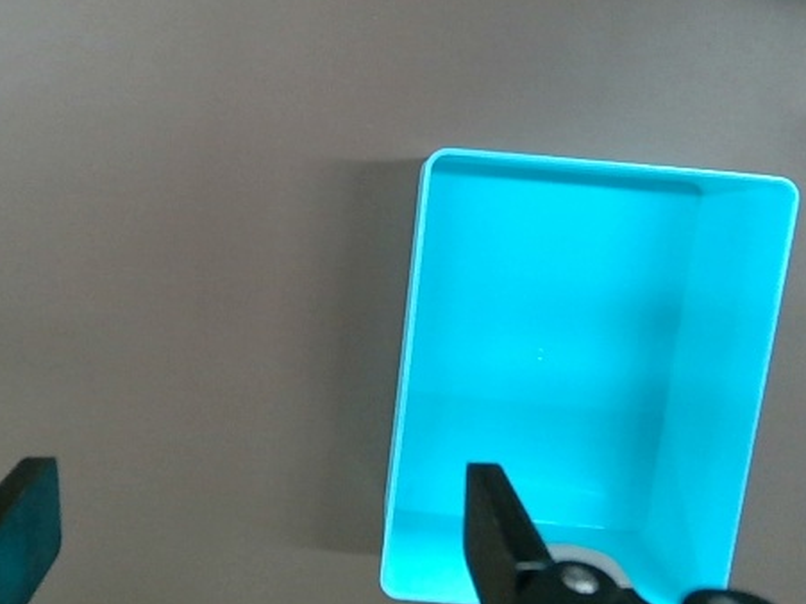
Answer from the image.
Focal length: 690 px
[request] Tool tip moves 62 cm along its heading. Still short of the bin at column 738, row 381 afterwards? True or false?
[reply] false
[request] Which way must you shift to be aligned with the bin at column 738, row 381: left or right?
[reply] right
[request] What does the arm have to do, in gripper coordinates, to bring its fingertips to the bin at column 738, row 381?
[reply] right by 31.1 cm, down by 8.8 cm and forward by 30.5 cm
